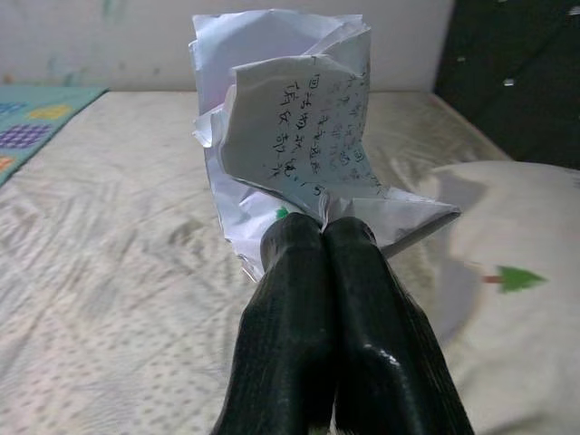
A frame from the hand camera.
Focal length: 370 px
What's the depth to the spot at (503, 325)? Its depth is about 38.8 cm.
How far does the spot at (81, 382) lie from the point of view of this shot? Looks like 45.7 cm.
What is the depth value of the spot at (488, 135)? That's 104.3 cm.
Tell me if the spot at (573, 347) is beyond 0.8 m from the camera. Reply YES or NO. NO
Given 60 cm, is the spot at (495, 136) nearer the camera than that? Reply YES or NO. NO
